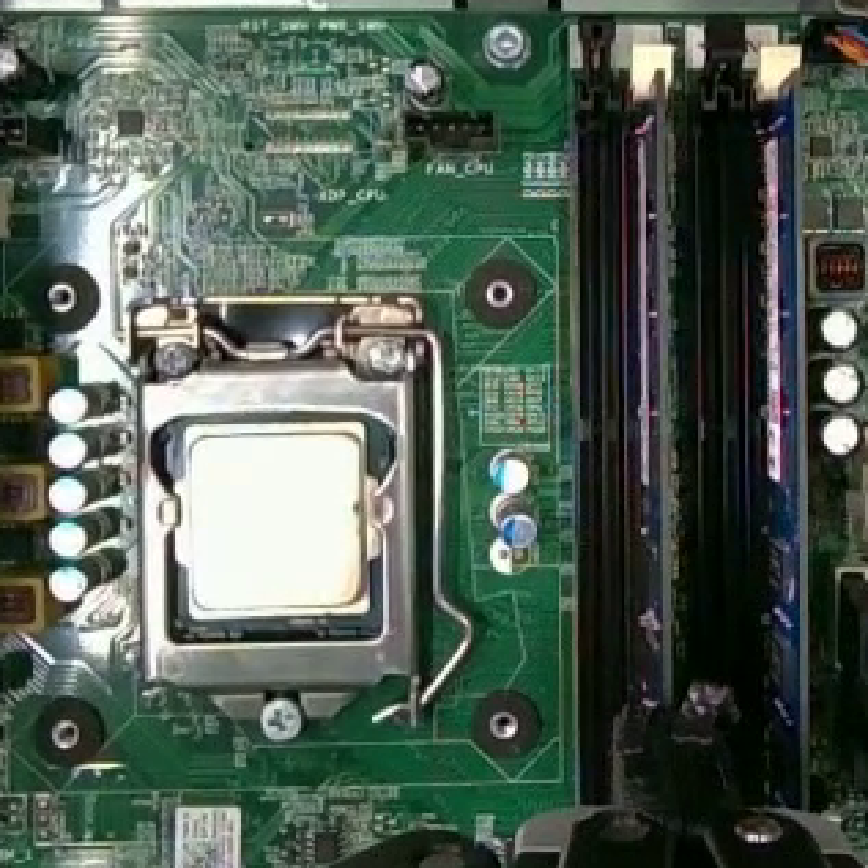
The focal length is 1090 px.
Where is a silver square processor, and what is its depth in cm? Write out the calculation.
Location: (277, 535)
Edge pixels: (272, 423), (272, 617)
Size in the image = 617 - 423 = 194 px
Real size ≈ 3.3 cm
Depth = focal length · real size / size in the image = 1090 · 3.3 / 194 = 18.5 cm
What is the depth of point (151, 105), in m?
0.187
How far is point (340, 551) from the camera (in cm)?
18.2
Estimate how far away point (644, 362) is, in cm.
18.2
